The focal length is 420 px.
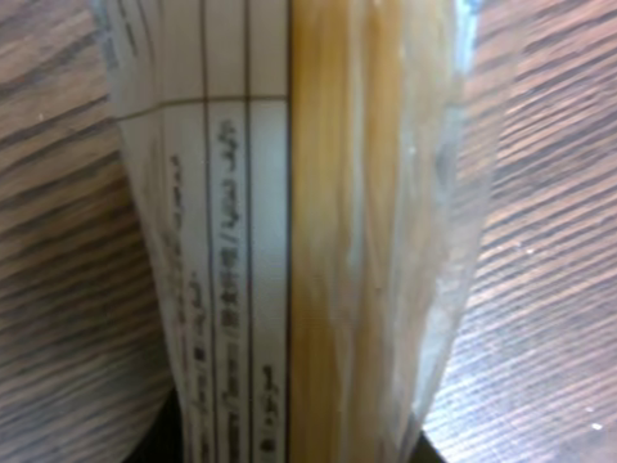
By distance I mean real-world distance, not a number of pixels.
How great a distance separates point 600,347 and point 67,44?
0.157 m

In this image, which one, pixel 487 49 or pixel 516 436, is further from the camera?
pixel 516 436

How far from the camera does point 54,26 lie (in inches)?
3.25

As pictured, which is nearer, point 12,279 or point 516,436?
point 12,279

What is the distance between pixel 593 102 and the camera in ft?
0.344

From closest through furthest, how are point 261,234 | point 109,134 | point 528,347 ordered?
point 261,234 < point 109,134 < point 528,347

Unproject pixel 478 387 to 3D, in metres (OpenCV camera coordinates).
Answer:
(0.048, 0.044, 0.122)

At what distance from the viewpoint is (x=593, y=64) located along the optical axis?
0.336 ft

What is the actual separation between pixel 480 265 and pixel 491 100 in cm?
4.1

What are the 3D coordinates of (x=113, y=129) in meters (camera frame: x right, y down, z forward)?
(-0.043, -0.023, 0.089)

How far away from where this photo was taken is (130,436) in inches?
4.34

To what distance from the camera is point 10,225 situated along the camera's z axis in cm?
9.1

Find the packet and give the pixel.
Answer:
(297, 232)

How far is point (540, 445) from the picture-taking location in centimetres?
13.1

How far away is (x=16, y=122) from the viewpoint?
0.086 meters

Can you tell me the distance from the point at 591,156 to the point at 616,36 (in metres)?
0.027

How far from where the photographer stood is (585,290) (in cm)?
11.9

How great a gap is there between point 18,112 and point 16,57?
11mm
